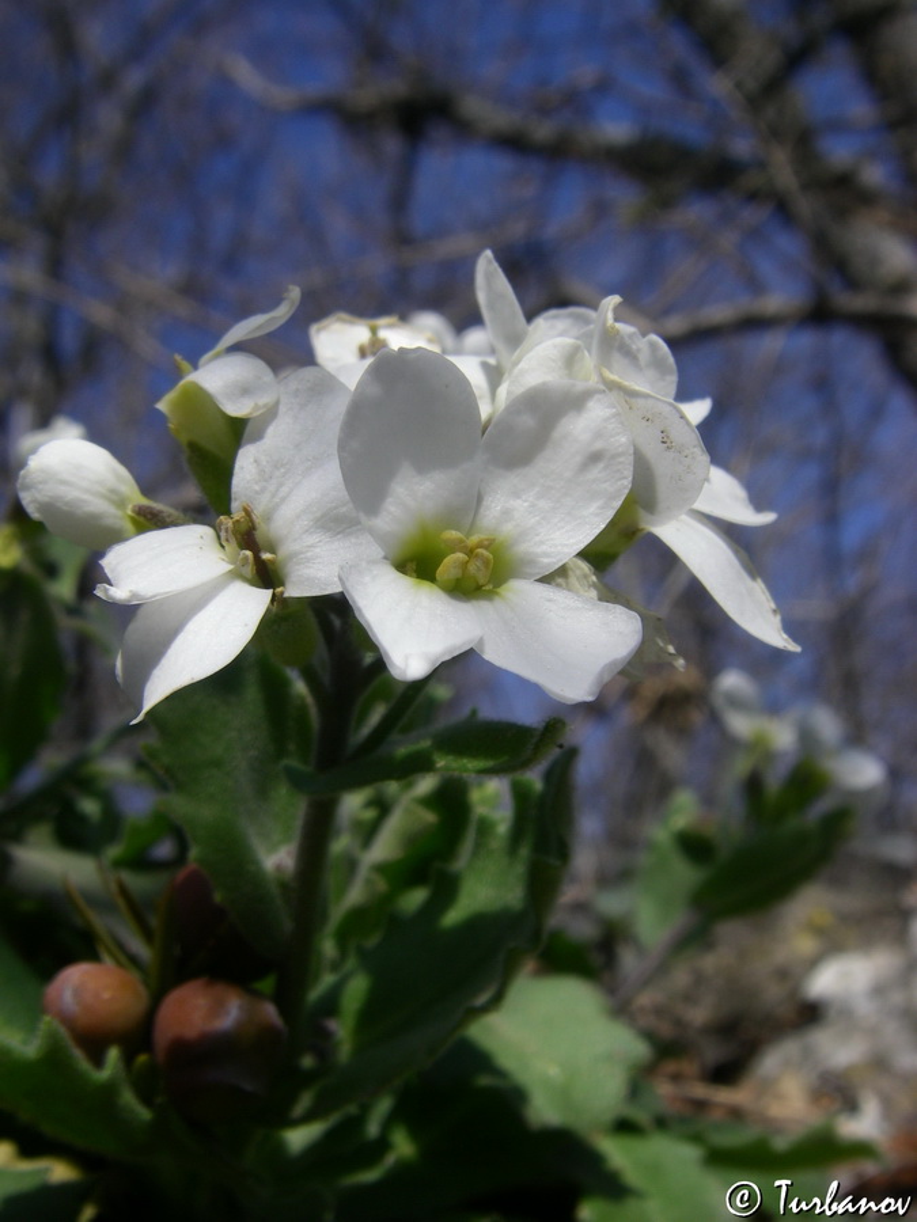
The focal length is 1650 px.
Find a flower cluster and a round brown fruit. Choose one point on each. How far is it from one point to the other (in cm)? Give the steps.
Flower cluster: pixel (416, 496), depth ~ 9.6 cm
Round brown fruit: pixel (216, 1047), depth ~ 10.3 cm
Offset in the image plane ~ 3.6 cm
Depth offset = 10.3 - 9.6 = 0.7 cm
Distance = sqrt(offset in the image plane**2 + depth offset**2) = sqrt(3.6**2 + 0.7**2) = 3.7 cm
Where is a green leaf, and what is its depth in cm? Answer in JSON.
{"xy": [448, 945], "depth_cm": 11.7}
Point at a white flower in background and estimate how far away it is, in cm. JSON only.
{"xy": [652, 436], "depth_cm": 10.0}
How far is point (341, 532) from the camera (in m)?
0.097
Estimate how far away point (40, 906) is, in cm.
13.1
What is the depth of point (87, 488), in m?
0.103
